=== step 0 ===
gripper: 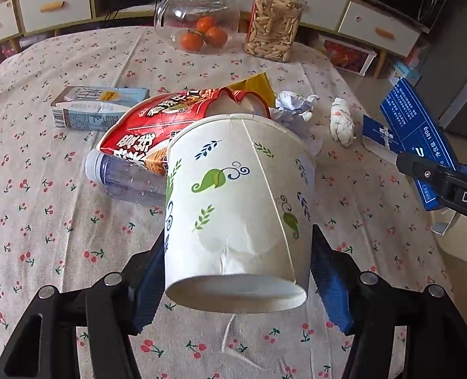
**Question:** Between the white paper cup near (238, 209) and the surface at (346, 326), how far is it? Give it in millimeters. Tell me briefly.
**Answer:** Somewhere around 56 mm.

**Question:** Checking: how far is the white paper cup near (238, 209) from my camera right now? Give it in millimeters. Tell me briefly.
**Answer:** About 87 mm from the camera.

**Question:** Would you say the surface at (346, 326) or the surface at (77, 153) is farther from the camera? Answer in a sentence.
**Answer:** I'd go with the surface at (77, 153).

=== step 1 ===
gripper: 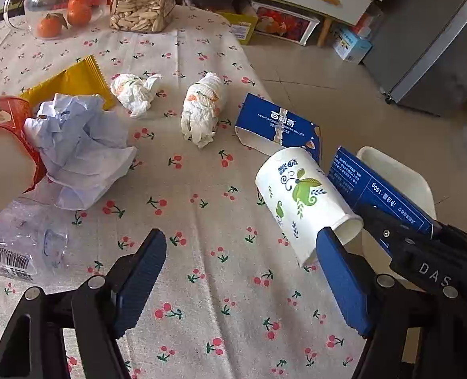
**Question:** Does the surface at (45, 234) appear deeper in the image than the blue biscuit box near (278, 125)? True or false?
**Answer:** False.

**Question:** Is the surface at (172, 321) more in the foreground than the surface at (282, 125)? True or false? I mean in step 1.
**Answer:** True.

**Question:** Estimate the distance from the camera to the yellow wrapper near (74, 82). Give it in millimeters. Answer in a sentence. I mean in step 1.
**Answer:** It's about 181 mm away.

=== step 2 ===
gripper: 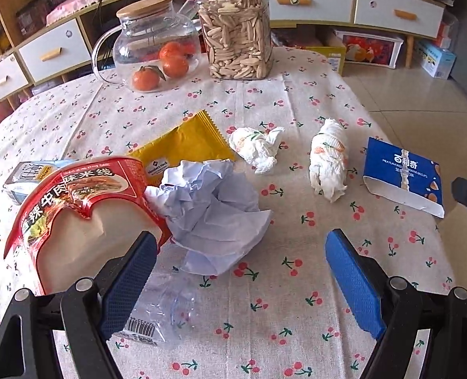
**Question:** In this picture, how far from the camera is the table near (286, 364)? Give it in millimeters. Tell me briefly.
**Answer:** Looks like 136 mm.

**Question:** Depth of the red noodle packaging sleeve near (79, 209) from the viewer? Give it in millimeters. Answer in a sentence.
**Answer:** It's roughly 117 mm from the lens.

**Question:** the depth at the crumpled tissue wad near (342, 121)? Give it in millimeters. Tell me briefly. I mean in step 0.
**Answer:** Close to 291 mm.

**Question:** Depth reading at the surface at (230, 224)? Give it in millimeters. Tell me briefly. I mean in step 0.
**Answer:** Roughly 84 mm.

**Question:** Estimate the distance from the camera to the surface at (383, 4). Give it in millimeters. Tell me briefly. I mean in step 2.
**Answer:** Maybe 599 mm.

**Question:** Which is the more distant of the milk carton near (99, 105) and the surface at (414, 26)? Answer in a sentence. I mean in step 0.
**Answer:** It would be the surface at (414, 26).

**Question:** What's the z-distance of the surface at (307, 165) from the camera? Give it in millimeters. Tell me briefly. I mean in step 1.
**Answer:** 172 mm.

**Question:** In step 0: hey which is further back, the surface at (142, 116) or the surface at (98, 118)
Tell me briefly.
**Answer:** the surface at (98, 118)

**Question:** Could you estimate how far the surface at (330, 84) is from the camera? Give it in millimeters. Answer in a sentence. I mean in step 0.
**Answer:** It's 385 mm away.

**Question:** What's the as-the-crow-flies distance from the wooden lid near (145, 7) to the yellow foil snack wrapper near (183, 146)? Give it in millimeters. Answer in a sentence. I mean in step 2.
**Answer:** I get 207 mm.

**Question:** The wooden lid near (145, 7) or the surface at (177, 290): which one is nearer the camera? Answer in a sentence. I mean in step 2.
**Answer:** The surface at (177, 290) is nearer.

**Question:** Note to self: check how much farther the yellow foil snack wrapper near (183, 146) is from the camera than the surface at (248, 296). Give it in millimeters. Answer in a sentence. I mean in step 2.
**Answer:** That's about 56 mm.

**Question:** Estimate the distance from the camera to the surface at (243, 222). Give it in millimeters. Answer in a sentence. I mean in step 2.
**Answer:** It's about 164 mm away.

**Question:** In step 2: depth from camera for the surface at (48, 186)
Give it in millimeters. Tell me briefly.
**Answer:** Estimated at 141 mm.

